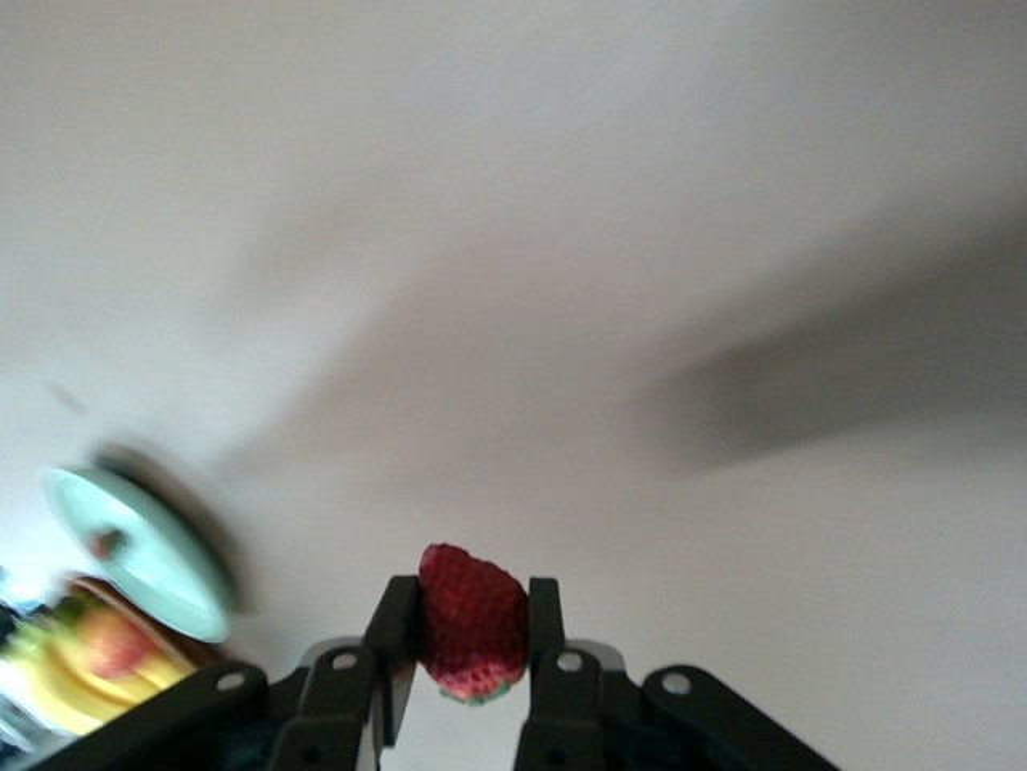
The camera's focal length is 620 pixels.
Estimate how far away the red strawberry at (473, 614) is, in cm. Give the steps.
Real size: about 3.3 cm
Endpoints: (473, 556), (473, 702)
Apparent size = 702 - 556 = 146 px
Distance = focal length * real size / apparent size = 620 * 3.3 / 146 = 14.0 cm
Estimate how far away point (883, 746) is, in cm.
26.7
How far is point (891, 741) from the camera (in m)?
0.264
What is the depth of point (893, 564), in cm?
21.6
